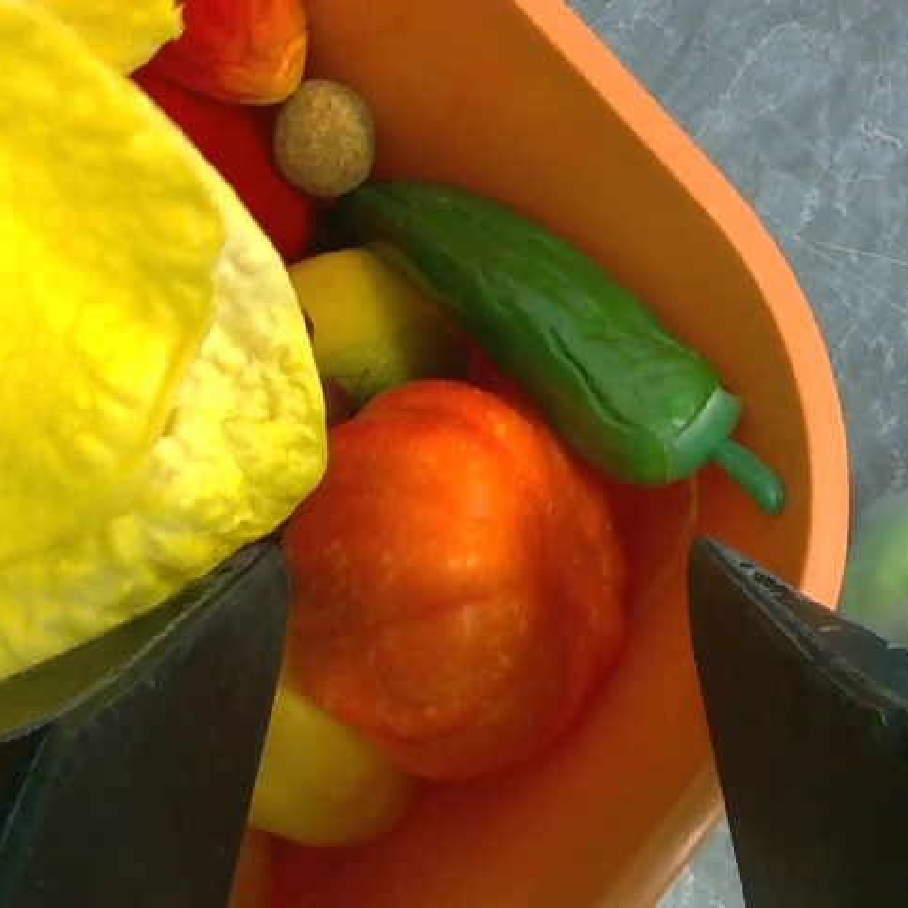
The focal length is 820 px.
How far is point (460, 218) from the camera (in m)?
0.187
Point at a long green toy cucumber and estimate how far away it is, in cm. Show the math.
Position in the image: (560, 341)
Opposite edges: (531, 390), (616, 282)
Size in the image = sqrt((616 - 531)^2 + (390 - 282)^2) = 137 px
True size ≈ 2.9 cm
Depth = focal length * true size / size in the image = 820 * 2.9 / 137 = 17.4 cm
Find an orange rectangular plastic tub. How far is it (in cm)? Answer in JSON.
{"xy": [740, 322], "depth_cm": 15.6}
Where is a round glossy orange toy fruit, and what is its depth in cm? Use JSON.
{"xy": [456, 568], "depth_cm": 14.7}
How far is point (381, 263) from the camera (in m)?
0.203
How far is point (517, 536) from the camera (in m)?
0.153
